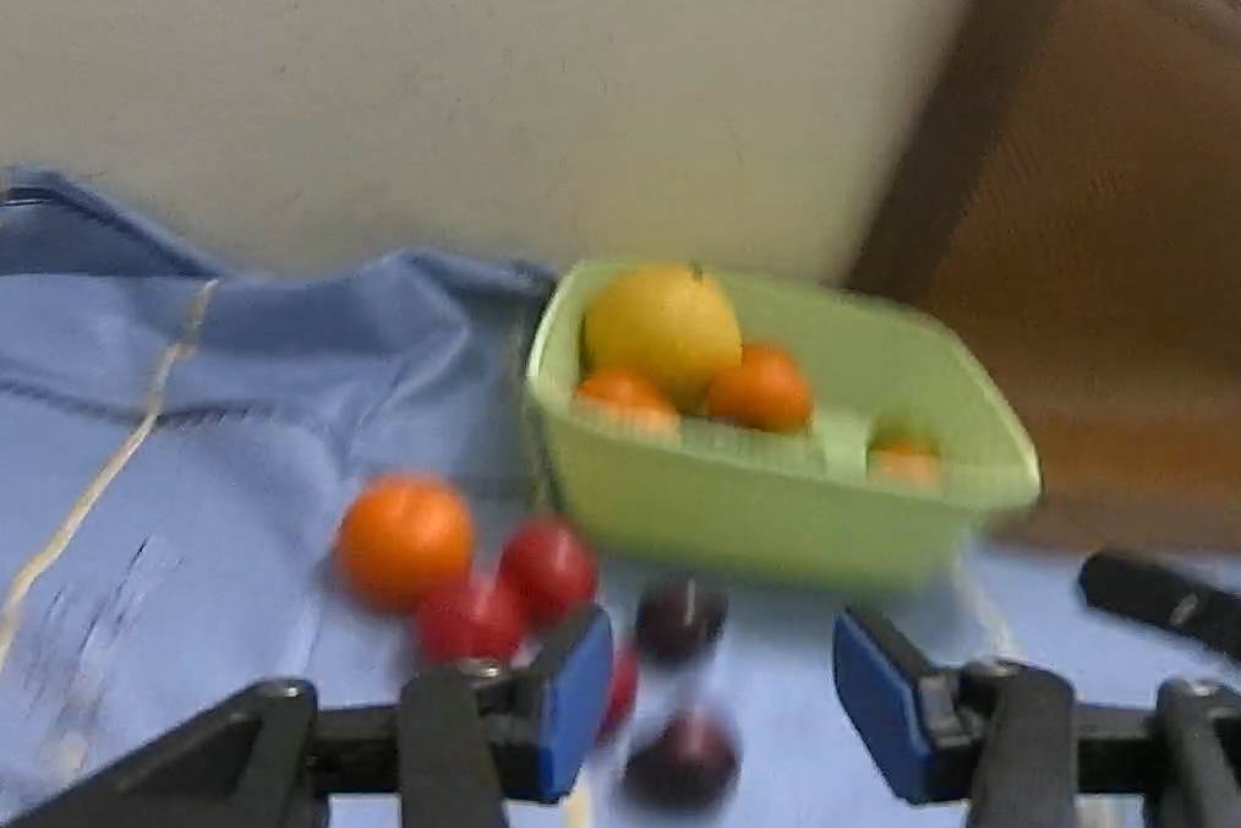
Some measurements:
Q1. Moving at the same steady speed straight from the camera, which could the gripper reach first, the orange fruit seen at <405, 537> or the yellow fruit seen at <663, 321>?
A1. the orange fruit

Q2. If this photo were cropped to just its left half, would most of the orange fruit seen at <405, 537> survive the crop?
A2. yes

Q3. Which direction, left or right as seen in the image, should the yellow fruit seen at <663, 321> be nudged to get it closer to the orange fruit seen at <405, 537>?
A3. left

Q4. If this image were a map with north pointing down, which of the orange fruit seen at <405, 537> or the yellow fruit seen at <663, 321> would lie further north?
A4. the orange fruit

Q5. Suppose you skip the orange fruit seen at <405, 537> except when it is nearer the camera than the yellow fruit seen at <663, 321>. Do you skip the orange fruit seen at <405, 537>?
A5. no

